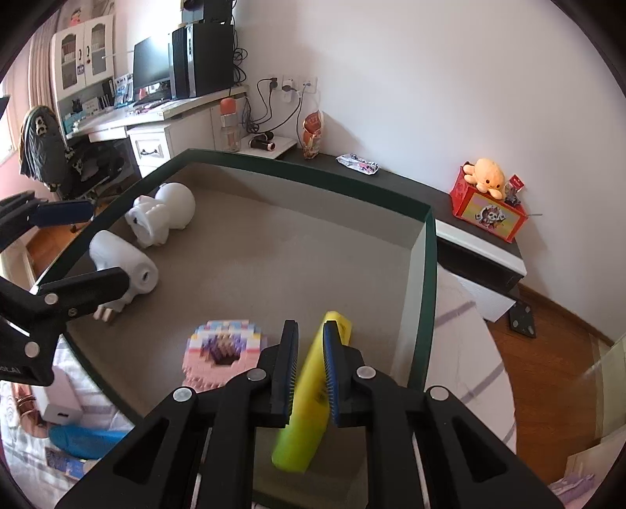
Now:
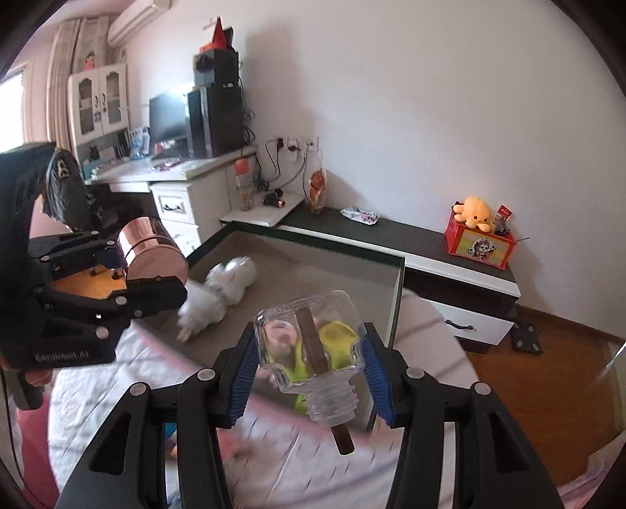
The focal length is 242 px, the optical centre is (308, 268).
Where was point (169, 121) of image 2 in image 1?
[154, 64]
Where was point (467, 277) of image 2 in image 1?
[474, 245]
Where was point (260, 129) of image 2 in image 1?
[252, 69]
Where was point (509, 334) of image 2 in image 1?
[507, 312]
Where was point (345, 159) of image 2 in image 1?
[346, 103]
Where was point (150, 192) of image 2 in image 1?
[127, 137]
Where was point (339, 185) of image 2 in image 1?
[337, 129]
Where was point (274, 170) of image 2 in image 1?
[266, 111]
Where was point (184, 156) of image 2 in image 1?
[166, 98]
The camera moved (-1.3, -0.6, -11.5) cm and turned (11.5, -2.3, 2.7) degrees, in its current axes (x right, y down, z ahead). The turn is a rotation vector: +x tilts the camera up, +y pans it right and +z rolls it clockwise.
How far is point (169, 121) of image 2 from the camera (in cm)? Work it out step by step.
Match in image 1: (154, 64)
Lens distortion: too large to triangulate
Depth by eye ≈ 113.9 cm
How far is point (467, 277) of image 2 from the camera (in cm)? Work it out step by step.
Match in image 1: (474, 245)
Lens distortion: too large to triangulate
Depth by eye ≈ 83.8 cm
